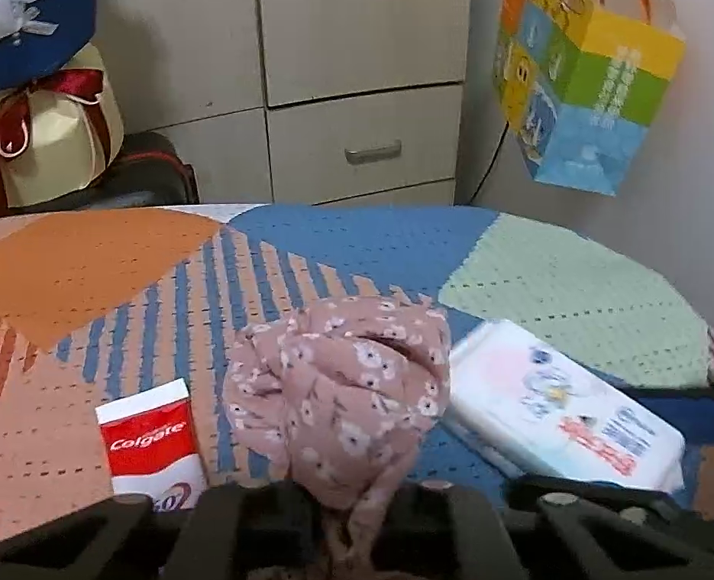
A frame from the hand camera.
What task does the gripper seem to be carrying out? Picking up or moving a floral cloth
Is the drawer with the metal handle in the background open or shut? The drawer is shut.
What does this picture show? A gripper holds a bunched pink floral cloth over a colorful patterned surface, with a Colgate item and a white soft pack nearby and drawers in the background.
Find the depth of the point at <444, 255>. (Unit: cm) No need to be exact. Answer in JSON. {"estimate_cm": 27}
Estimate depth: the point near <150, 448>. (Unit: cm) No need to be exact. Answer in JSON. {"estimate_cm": 16}
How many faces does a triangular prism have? Five faces
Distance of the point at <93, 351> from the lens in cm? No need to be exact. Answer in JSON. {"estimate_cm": 21}
